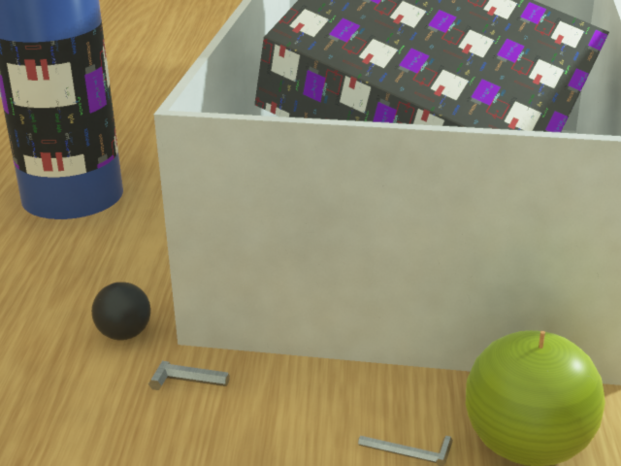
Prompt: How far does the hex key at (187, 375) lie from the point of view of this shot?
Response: The hex key at (187, 375) has a depth from the camera of 613 mm.

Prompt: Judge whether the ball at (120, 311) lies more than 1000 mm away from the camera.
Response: No

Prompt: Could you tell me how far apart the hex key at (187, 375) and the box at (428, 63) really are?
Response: Measured in 3D, the distance from the hex key at (187, 375) to the box at (428, 63) is 266 mm.

